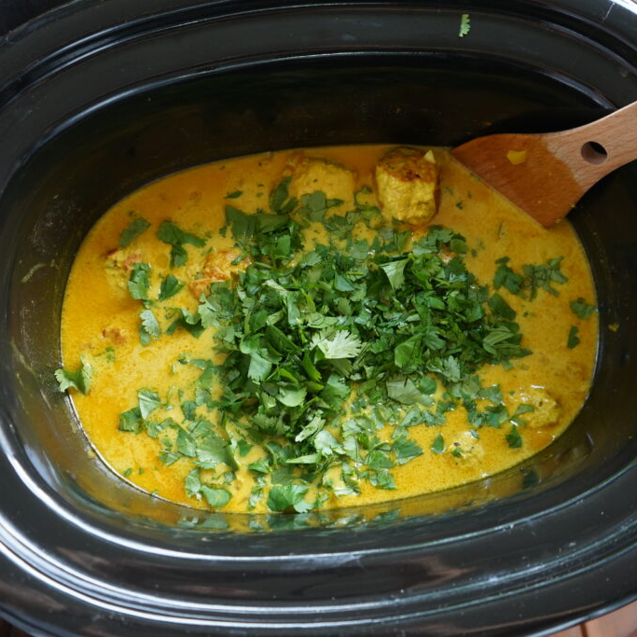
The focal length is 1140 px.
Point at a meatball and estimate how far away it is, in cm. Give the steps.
Pixel: (408, 186)
Endpoints: (399, 148), (416, 225)
Size in pixels = sqrt((416 - 399)^2 + (225 - 148)^2) = 79 px
Physical size: about 3.8 cm
Depth = focal length * physical size / size in pixels = 1140 * 3.8 / 79 = 54.8 cm
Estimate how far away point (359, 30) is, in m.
0.483
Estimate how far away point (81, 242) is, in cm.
55.6
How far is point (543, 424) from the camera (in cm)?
55.0
